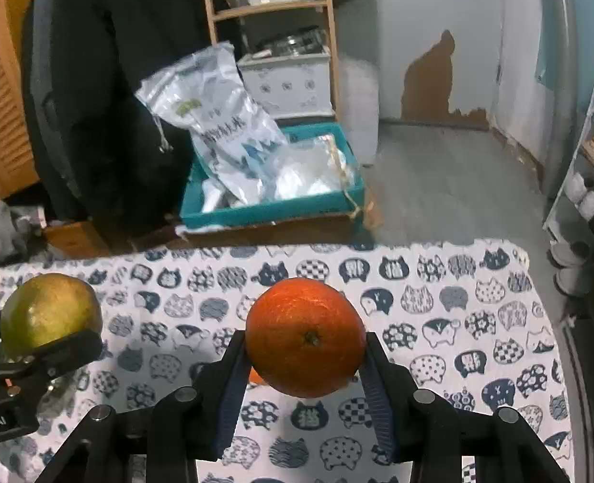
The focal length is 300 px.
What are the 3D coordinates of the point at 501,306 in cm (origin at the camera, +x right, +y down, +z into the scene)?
(25.4, 7.5, 29.8)

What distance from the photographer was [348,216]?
548 mm

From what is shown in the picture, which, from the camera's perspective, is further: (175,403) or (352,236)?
(352,236)

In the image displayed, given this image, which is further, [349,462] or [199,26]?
[199,26]

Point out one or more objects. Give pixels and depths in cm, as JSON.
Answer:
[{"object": "cat-print tablecloth", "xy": [440, 339], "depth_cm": 30.0}]

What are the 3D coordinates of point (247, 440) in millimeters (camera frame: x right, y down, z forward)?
(-52, 203, 252)

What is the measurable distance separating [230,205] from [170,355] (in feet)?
1.172

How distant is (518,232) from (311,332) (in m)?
1.134

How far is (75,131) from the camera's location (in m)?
0.464

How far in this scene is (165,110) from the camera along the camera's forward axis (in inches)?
18.89

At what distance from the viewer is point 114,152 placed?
0.578 meters

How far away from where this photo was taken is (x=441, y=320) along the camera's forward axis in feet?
1.032

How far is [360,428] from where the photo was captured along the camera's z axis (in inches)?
9.84

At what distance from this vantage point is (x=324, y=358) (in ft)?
0.292

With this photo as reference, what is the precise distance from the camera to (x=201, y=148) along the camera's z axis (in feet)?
1.807

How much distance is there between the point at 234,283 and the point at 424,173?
105.2 centimetres

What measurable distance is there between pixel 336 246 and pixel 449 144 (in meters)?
1.304

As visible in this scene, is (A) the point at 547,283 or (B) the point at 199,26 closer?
(B) the point at 199,26
